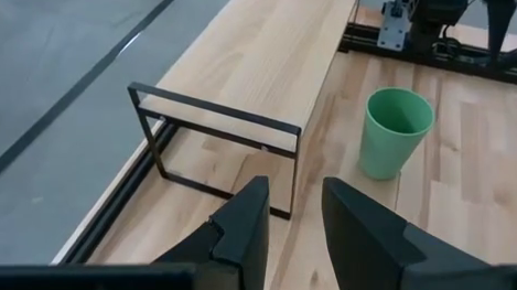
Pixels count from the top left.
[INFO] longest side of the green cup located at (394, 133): 13.1 cm.
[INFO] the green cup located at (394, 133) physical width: 7.3 cm.
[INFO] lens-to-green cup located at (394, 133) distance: 44.1 cm.
